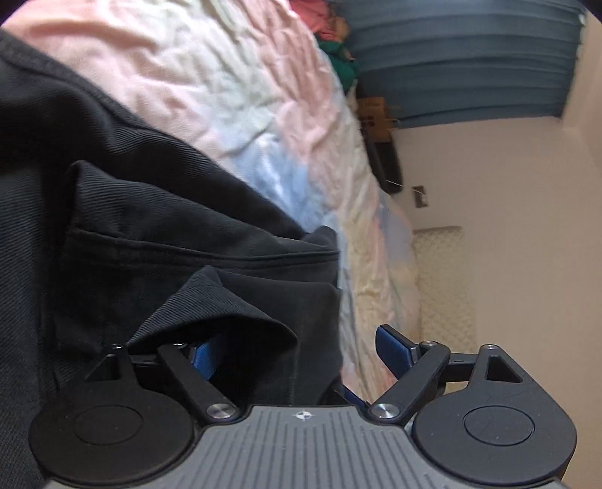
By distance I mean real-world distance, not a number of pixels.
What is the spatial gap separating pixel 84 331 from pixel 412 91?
2202 mm

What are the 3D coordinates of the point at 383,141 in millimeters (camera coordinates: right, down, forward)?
(544, -831, 1758)

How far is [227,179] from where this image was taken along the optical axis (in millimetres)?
182

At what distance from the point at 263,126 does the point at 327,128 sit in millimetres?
241

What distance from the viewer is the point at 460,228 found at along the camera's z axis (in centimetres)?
159.9

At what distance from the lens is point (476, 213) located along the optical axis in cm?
164.1

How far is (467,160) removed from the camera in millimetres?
1755

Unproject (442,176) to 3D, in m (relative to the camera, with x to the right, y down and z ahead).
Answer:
(1.009, -0.624, 1.813)

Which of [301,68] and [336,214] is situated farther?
[336,214]

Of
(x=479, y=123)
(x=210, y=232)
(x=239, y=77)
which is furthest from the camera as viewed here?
(x=479, y=123)

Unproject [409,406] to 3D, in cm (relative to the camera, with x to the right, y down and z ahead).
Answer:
(2.7, 3.8, 6.2)

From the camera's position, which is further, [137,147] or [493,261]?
[493,261]

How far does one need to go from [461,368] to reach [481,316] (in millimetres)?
1753

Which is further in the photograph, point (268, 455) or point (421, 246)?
point (421, 246)

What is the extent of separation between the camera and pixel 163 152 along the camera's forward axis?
0.442ft

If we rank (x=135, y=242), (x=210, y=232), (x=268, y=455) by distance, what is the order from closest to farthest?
(x=268, y=455)
(x=135, y=242)
(x=210, y=232)

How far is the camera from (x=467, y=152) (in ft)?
5.80

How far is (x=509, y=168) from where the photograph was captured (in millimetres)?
1597

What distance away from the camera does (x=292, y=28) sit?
0.37m

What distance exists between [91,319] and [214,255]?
3.23 inches

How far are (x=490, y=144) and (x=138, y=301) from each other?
2389 millimetres

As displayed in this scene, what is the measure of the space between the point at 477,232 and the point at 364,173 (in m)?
1.21

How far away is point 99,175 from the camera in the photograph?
9.8 centimetres
